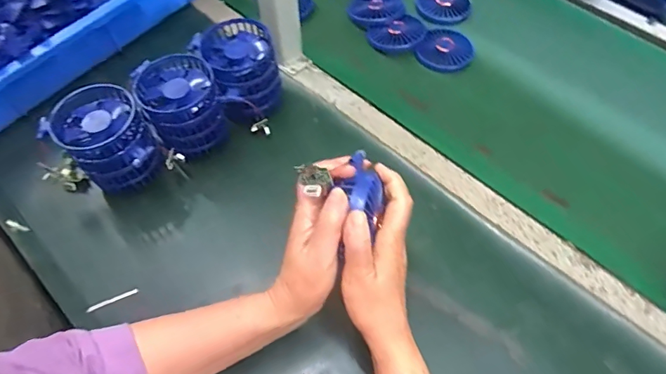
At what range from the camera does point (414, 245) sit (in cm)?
52.4

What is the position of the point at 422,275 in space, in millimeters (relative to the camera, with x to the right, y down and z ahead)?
(100, 100, 517)

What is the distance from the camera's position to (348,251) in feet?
1.22

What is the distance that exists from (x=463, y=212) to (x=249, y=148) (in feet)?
0.91

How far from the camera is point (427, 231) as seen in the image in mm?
524

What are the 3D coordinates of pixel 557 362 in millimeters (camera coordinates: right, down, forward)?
(222, 174, 455)

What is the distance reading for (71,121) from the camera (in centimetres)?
51.1

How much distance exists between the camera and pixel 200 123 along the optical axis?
547mm

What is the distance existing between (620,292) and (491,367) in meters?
0.16

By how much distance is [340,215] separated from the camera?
37.1 centimetres

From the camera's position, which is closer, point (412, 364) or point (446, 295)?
point (412, 364)

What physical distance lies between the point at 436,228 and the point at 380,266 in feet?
0.55

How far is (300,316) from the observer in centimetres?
39.5

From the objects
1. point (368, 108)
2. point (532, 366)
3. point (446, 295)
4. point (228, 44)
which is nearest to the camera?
point (532, 366)

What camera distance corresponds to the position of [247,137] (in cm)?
58.4

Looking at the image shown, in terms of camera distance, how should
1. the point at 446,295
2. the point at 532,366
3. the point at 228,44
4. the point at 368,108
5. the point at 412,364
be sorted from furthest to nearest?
the point at 368,108 > the point at 228,44 > the point at 446,295 > the point at 532,366 > the point at 412,364

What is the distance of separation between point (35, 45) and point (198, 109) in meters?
0.24

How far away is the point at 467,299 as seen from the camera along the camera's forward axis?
1.644ft

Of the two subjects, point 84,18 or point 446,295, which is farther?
point 84,18

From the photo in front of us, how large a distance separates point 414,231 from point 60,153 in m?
0.44

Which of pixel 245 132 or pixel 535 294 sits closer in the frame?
pixel 535 294

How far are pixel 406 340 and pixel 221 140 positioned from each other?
33.5 centimetres

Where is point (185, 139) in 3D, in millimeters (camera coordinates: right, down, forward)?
(-175, -56, 545)
